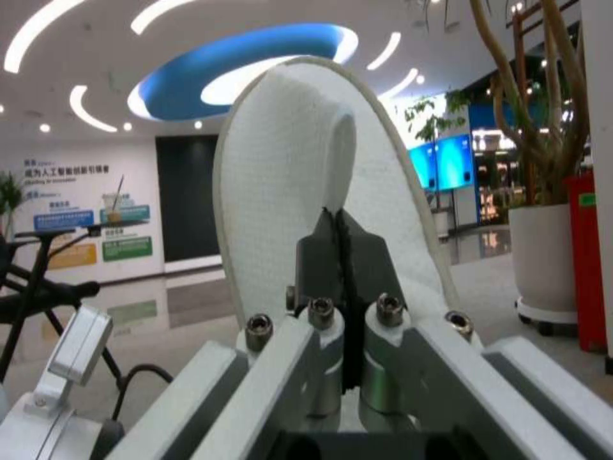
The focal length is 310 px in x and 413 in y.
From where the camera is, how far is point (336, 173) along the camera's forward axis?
140mm

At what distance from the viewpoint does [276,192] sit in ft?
0.529

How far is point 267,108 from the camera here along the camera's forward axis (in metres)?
0.177

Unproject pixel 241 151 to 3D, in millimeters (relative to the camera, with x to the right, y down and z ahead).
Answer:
(-38, -34, 179)

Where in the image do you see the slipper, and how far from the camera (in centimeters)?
(300, 178), 15.2 centimeters

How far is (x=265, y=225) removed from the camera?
0.527 ft

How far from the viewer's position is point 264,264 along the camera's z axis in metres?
0.155

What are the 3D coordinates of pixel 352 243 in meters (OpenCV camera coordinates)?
(0.017, 0.004, 0.117)

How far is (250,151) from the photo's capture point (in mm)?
176

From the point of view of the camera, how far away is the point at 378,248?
0.382 feet

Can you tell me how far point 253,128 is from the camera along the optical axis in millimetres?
180
